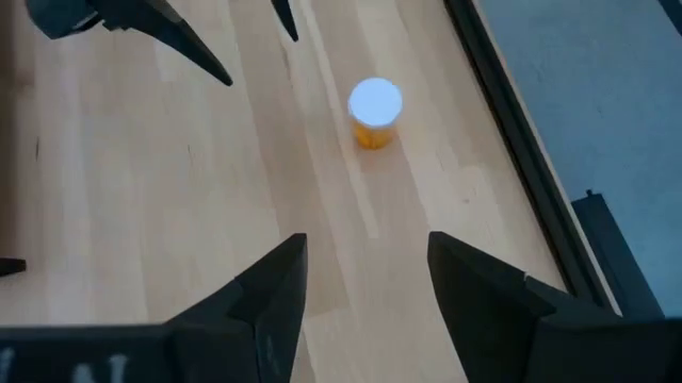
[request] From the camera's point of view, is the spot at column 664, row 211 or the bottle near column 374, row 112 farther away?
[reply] the spot at column 664, row 211
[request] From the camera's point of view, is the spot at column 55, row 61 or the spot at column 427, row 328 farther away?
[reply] the spot at column 55, row 61
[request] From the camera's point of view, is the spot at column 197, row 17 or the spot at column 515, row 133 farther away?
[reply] the spot at column 197, row 17
